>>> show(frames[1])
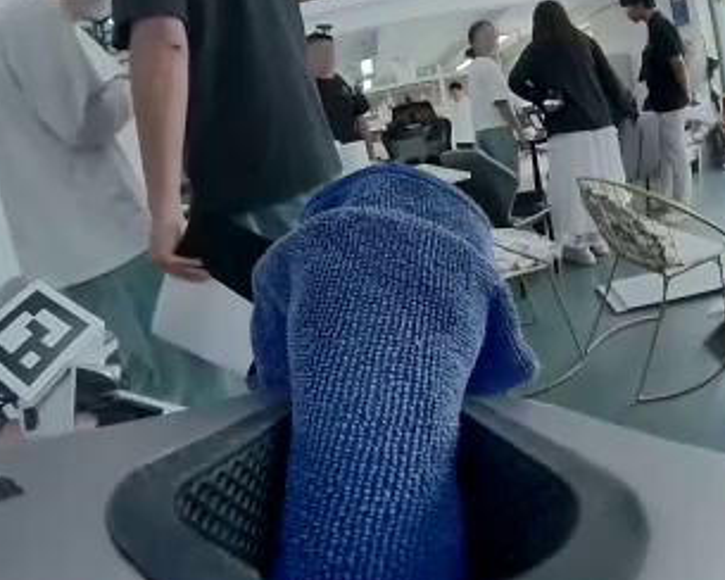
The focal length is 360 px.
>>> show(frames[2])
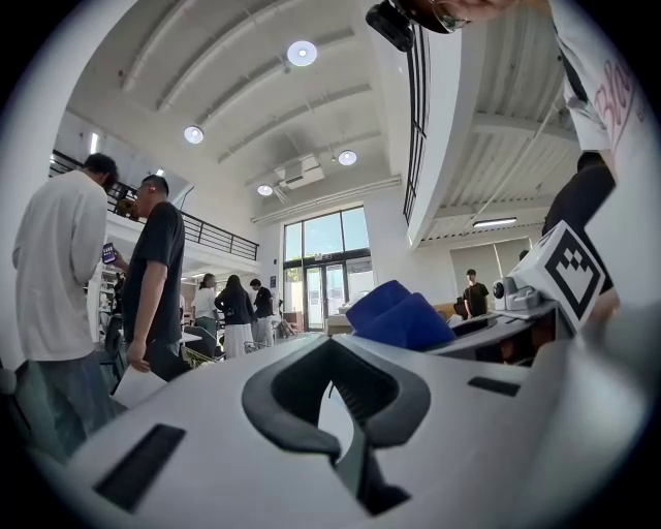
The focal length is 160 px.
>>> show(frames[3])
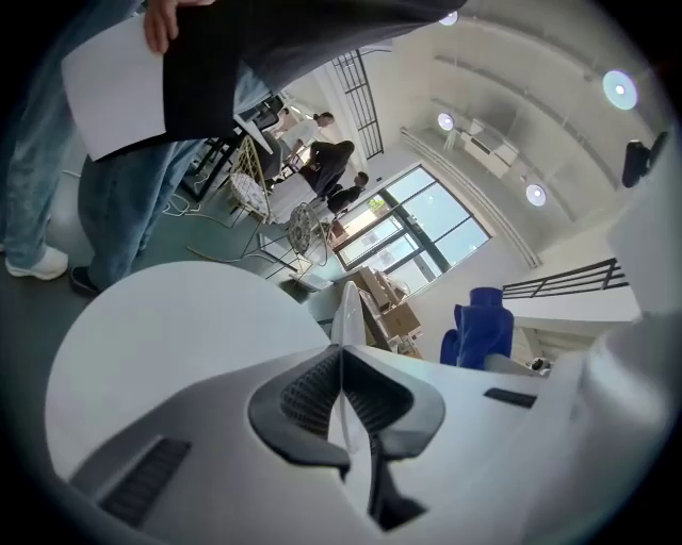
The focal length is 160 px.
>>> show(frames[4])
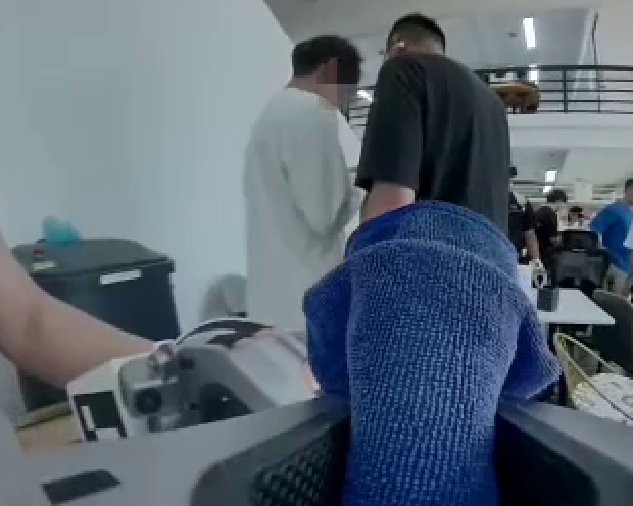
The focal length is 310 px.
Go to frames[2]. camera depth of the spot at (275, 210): 6.09 metres
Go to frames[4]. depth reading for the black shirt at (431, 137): 0.56 metres
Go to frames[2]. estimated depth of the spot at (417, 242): 3.64 metres
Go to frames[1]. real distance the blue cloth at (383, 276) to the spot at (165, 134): 0.54 metres
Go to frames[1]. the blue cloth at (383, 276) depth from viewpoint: 0.08 metres
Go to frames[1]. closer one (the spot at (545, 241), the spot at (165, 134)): the spot at (165, 134)
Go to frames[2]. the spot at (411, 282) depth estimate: 4.17 metres
